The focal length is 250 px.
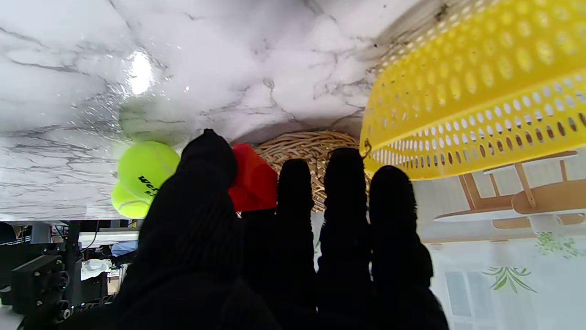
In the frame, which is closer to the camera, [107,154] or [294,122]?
[294,122]

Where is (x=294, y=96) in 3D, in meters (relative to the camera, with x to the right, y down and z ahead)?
(0.006, -0.069, 0.219)

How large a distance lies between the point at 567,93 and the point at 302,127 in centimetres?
21.9

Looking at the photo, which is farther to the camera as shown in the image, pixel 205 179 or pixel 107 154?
pixel 107 154

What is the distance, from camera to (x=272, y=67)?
0.179 meters

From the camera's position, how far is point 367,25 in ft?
0.495

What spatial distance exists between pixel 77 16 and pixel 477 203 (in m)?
0.737

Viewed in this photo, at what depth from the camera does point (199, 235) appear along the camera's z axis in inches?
2.52

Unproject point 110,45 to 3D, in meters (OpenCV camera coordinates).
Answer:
(-0.106, -0.077, 0.147)

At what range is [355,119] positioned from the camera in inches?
10.75

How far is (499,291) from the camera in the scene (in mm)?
529

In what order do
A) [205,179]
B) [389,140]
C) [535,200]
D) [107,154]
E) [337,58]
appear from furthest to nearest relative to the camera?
1. [535,200]
2. [107,154]
3. [337,58]
4. [389,140]
5. [205,179]

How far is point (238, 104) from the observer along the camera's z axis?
0.223 meters

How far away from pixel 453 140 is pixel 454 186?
455 mm

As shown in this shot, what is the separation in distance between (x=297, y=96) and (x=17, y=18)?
0.176 m

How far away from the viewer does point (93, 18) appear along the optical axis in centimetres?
12.9

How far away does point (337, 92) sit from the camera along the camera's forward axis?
8.60 inches

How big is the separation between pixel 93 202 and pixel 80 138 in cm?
37.7

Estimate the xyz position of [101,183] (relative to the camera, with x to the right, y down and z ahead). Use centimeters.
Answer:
(-31.3, 1.4, 41.7)

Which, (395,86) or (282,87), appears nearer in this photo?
(395,86)

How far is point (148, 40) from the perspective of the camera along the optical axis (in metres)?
0.147

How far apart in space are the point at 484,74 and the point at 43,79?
26.7 centimetres

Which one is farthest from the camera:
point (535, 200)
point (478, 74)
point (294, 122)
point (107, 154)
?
point (535, 200)
